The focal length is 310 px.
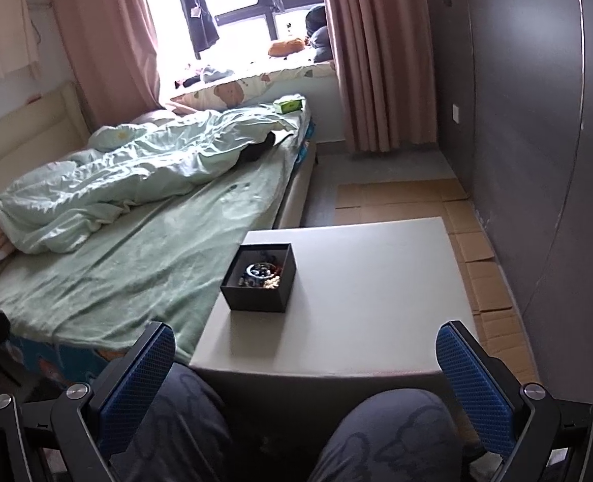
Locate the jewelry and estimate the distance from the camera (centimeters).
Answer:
(259, 274), 53.4 centimeters

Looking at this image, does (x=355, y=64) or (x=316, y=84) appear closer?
(x=355, y=64)

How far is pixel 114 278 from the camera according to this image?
67.9 cm

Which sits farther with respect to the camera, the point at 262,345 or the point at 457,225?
the point at 457,225

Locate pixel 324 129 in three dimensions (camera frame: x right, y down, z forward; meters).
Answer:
(0.182, -0.735, 1.969)

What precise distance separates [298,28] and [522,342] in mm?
2773

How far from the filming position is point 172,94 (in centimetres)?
210.2

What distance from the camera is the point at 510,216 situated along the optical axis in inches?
34.92

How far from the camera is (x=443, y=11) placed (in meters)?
1.110

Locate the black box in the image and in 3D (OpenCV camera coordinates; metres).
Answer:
[248, 298], at (-0.078, 0.094, 0.501)

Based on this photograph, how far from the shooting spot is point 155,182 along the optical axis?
0.967 metres

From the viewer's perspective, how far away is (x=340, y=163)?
6.352 ft

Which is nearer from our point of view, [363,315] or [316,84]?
[363,315]

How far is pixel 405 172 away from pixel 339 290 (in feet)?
4.493

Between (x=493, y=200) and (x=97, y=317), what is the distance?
1.331m

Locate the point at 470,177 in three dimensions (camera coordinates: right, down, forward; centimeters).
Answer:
(82.1, -30.0, 129.6)

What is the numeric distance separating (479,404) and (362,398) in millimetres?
372

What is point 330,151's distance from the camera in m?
2.039

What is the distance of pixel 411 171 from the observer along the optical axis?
66.15 inches

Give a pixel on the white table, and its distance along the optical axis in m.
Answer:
(365, 292), 0.504 m
